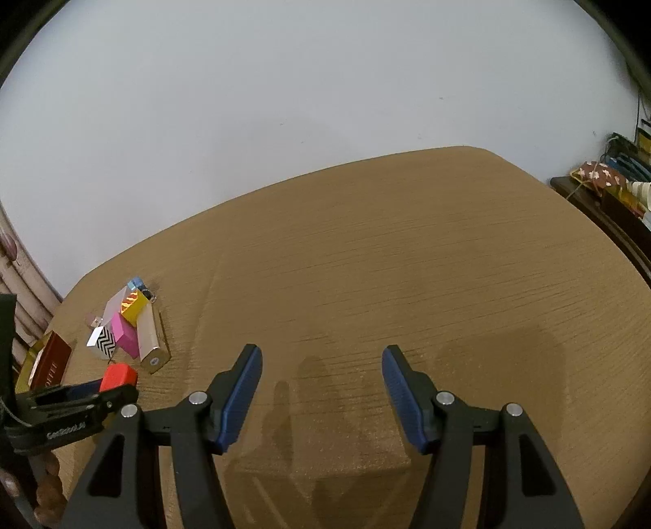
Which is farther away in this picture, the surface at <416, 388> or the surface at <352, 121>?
the surface at <352, 121>
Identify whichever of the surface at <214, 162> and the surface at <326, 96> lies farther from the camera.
the surface at <214, 162>
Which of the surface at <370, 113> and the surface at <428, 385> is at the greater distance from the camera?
the surface at <370, 113>
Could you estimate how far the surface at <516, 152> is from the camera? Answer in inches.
roughly 15.3 in
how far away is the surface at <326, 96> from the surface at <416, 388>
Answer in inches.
roughly 18.3 in
